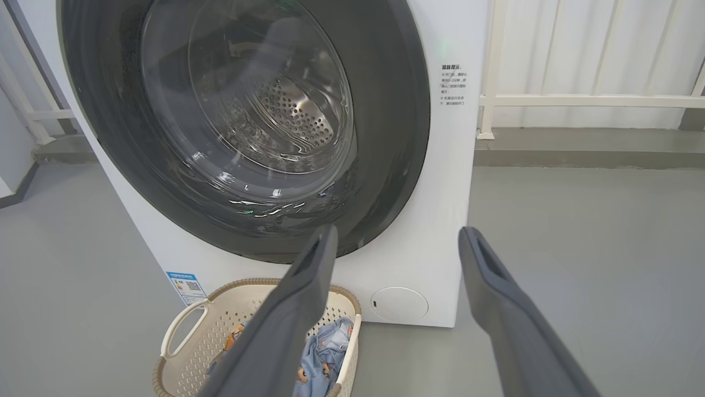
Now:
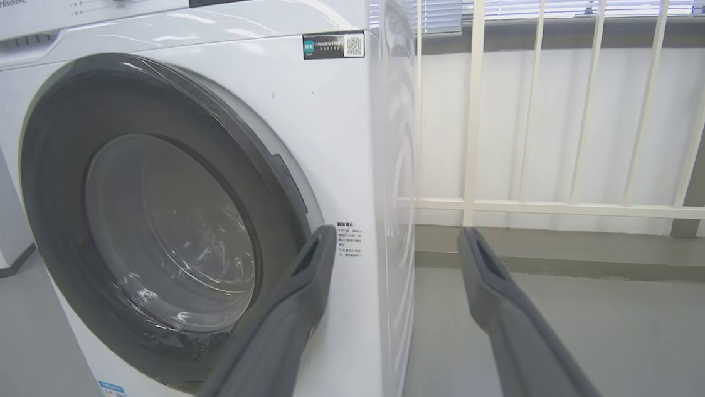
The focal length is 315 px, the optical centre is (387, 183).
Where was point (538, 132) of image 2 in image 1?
[567, 19]
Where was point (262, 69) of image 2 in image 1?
out of view
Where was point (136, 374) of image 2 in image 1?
[210, 256]
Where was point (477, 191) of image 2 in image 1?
[497, 86]
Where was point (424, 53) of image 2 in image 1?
out of view
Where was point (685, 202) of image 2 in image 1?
[704, 91]
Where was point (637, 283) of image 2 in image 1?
[649, 169]
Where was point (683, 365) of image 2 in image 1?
[697, 232]
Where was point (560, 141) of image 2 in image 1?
[588, 28]
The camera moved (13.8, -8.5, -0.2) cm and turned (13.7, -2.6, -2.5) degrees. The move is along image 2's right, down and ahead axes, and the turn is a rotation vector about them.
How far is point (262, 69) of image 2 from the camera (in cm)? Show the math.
Same point in image 1: out of view, so can't triangulate
Depth by eye ≈ 33.2 cm
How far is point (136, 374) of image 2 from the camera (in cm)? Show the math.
Same point in image 1: (210, 256)
Lens distortion: too large to triangulate
Depth by eye ≈ 52.5 cm
